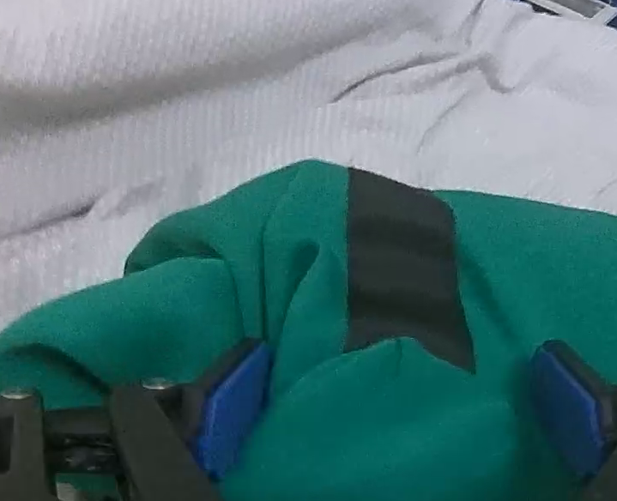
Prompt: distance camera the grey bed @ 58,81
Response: Depth: 0.288 m.

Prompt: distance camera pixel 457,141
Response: Depth: 0.421 m.

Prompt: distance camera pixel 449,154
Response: Depth: 0.408 m.

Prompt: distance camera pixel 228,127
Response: Depth: 0.377 m.

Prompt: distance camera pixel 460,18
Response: Depth: 0.509 m.

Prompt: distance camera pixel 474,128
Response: Depth: 0.436 m.

